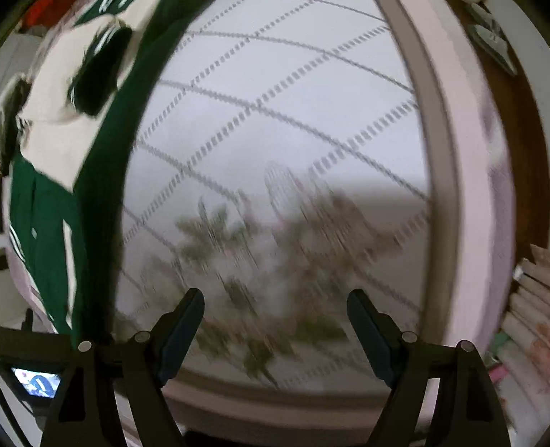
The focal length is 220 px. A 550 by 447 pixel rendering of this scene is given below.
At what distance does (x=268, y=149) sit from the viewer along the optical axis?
12.8cm

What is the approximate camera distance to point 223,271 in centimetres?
13.6

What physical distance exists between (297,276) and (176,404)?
213mm

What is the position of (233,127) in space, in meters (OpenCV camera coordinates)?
(-0.027, -0.062, 0.132)

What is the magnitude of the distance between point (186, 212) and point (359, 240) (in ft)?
0.36

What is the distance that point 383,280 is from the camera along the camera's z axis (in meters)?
0.12

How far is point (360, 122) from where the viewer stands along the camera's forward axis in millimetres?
116

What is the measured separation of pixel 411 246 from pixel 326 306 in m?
0.06

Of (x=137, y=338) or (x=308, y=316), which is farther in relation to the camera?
(x=308, y=316)

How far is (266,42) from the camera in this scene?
126 millimetres

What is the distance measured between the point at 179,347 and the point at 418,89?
0.657ft

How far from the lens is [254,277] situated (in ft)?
0.43

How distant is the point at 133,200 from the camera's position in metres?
0.15

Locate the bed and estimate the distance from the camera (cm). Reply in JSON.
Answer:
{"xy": [277, 114], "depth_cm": 12.6}

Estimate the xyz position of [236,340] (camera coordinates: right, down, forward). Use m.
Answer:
(-0.028, 0.083, 0.139)

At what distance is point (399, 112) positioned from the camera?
0.362 ft

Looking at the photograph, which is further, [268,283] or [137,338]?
[268,283]
